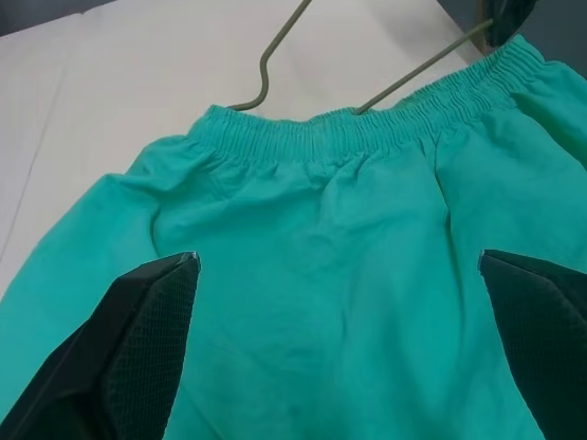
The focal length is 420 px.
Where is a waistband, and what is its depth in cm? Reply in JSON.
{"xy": [338, 135], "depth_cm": 25.5}
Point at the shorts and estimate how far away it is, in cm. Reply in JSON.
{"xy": [345, 359], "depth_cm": 18.2}
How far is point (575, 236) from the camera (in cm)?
17.8
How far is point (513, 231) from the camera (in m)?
0.191
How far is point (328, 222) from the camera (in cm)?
22.1
